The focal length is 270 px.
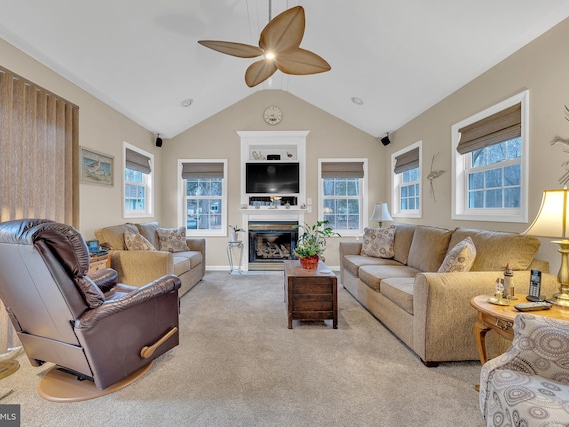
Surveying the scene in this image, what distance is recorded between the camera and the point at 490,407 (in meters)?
1.16

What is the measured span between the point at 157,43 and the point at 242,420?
11.4ft

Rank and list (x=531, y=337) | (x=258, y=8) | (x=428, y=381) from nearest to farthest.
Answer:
(x=531, y=337), (x=428, y=381), (x=258, y=8)

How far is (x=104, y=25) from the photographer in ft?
7.78

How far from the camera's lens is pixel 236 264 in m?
5.07

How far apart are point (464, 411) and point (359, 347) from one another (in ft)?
2.64

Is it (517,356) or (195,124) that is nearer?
(517,356)

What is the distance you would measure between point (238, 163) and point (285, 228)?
1.53 metres

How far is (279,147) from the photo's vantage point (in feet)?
17.2

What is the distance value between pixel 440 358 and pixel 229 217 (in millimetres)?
3904

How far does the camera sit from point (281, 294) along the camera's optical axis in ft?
12.0

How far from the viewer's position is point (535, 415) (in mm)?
963

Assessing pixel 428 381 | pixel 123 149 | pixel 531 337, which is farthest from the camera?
pixel 123 149

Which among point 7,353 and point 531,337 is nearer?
point 531,337

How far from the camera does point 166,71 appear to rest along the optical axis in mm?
3274

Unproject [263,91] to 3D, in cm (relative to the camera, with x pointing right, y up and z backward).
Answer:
(-41, 232, -505)

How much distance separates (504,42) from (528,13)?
0.98 feet

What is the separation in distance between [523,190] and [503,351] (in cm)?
135

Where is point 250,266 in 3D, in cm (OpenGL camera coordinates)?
(-66, -101, -505)

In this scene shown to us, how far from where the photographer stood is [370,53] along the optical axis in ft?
10.4

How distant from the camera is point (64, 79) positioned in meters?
2.67

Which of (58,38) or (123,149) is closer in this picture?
(58,38)

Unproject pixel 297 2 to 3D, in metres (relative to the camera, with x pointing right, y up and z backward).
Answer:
(0.13, 2.26, -2.87)
